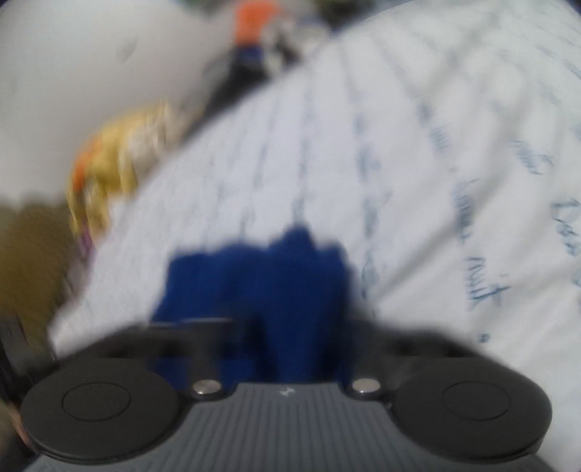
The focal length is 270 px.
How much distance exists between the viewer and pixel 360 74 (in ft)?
1.008

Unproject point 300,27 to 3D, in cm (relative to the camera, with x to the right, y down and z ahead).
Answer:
(2.7, -56.5, 53.6)

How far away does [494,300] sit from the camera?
104 millimetres

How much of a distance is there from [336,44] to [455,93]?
1.261ft

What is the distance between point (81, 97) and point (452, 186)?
98.52 inches

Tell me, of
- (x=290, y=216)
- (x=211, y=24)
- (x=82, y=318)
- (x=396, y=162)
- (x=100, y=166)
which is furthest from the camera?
(x=211, y=24)

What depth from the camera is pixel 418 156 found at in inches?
7.08

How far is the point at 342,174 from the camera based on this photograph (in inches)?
8.71

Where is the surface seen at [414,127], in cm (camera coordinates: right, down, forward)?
(10.5, -10.0, 19.8)

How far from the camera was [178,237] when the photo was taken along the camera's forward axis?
358 millimetres

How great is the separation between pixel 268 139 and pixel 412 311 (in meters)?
0.298

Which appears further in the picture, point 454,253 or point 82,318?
point 82,318

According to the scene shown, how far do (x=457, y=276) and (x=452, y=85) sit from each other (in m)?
0.195

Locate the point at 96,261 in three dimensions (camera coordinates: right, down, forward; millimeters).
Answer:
(-568, 50, 643)

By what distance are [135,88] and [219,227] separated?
211.7 cm

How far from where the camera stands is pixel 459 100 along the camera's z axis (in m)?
0.180

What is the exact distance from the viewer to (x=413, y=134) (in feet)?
0.637

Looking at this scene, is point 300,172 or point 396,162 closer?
point 396,162

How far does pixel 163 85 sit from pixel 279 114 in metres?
1.940

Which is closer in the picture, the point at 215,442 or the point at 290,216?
the point at 215,442

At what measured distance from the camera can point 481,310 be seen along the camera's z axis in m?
0.107

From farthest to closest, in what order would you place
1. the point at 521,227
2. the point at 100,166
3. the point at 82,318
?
the point at 100,166
the point at 82,318
the point at 521,227

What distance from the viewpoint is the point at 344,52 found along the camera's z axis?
1.277 ft
